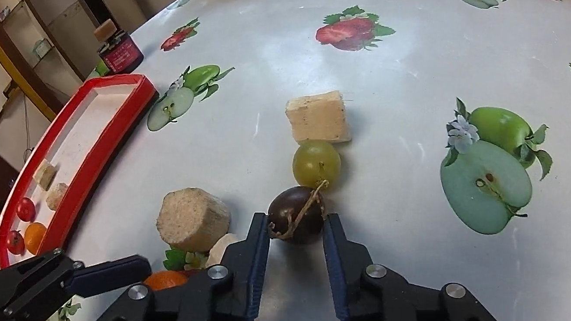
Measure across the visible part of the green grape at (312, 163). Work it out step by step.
True size ≈ 2.5 cm
Edges: (292, 163), (340, 163)
Apparent size = 340 - 292 = 48 px
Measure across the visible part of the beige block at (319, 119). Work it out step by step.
True size ≈ 3.1 cm
Edges: (291, 124), (345, 115)
Apparent size = sqrt((345 - 291)^2 + (124 - 115)^2) = 55 px
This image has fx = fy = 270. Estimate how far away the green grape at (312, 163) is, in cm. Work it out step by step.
Depth = focal length * true size / apparent size = 270 * 2.5 / 48 = 14.1 cm
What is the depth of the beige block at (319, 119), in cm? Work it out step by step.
Depth = focal length * true size / apparent size = 270 * 3.1 / 55 = 15.2 cm
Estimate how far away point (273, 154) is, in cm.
17.1
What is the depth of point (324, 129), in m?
0.145
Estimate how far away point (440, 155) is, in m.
0.138
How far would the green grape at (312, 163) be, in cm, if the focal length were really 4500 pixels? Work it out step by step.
Depth = focal length * true size / apparent size = 4500 * 2.5 / 48 = 234.4 cm
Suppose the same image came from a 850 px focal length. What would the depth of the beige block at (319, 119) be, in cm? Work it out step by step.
Depth = focal length * true size / apparent size = 850 * 3.1 / 55 = 47.9 cm
